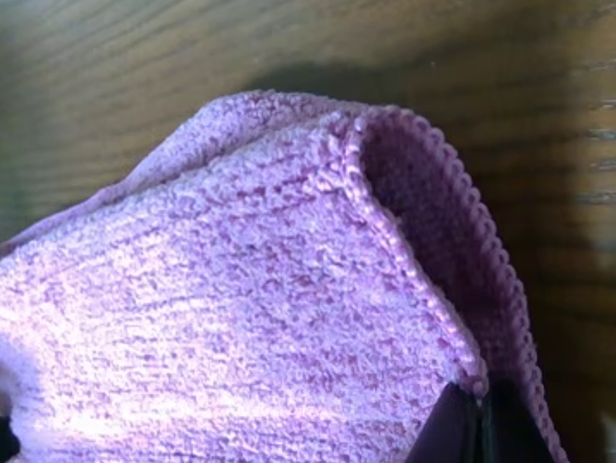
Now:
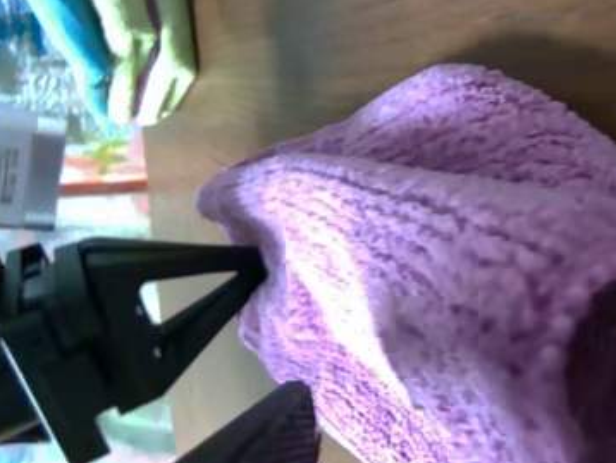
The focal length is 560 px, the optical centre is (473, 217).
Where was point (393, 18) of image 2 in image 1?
[169, 71]
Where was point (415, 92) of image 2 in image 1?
[198, 120]
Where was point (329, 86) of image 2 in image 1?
[103, 149]
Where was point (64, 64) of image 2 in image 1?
out of view
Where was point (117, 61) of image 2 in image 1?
out of view
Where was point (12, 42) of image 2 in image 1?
out of view
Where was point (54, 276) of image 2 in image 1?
out of view
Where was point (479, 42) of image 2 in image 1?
[254, 79]
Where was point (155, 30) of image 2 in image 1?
out of view
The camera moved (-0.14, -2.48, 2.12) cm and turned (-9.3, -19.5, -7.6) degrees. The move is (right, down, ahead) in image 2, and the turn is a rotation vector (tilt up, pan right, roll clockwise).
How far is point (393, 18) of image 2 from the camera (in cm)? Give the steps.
In image 1: (169, 71)
Lens distortion: small
Without the rotation = (169, 71) rotated by (9.3, 19.5, 7.6) degrees = (400, -35)
Parallax in y = -35 − 18 = -53 px
Pixels from centre = -35 − 217 = -252 px
Depth = (focal length × move down − pixels from centre × move ahead) ÷ parallax = (560 × (-2.48) − (-252) × 2.12) ÷ (-53) = (-1388.8 − (-534.24)) ÷ (-53) = -854.56 ÷ (-53) = 16.1 cm
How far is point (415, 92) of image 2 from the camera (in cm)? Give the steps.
In image 1: (198, 120)
Lens distortion: small
Without the rotation = (198, 120) rotated by (9.3, 19.5, 7.6) degrees = (420, 14)
Parallax in y = 14 − 92 = -78 px
Pixels from centre = 14 − 217 = -203 px
Depth = (focal length × move down − pixels from centre × move ahead) ÷ parallax = (560 × (-2.48) − (-203) × 2.12) ÷ (-78) = (-1388.8 − (-430.36)) ÷ (-78) = -958.44 ÷ (-78) = 12.3 cm
